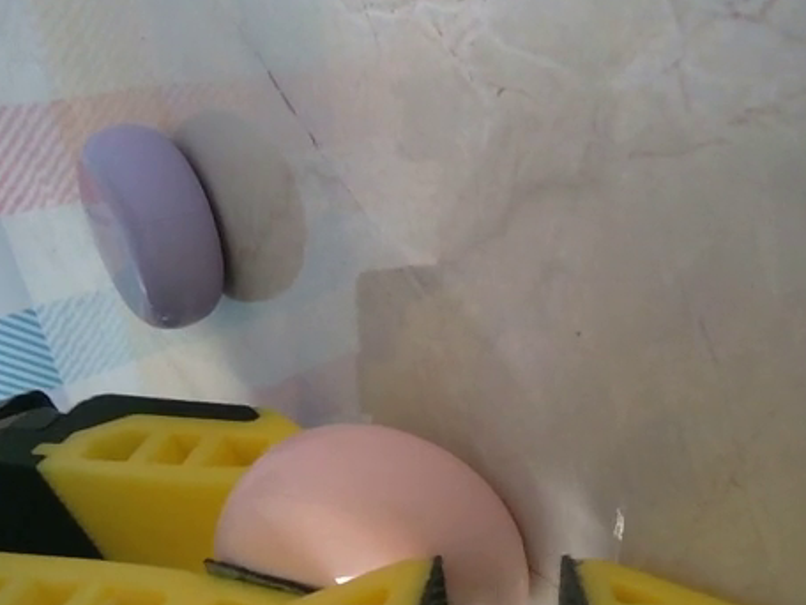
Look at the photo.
lateral move to align with the purple round case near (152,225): 7.4 cm left.
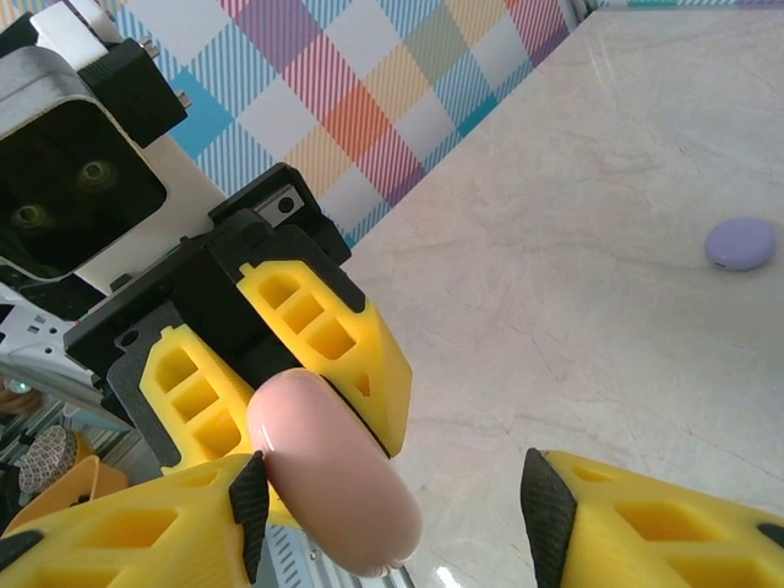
lateral move to align with the small lilac disc: 29.5 cm right.
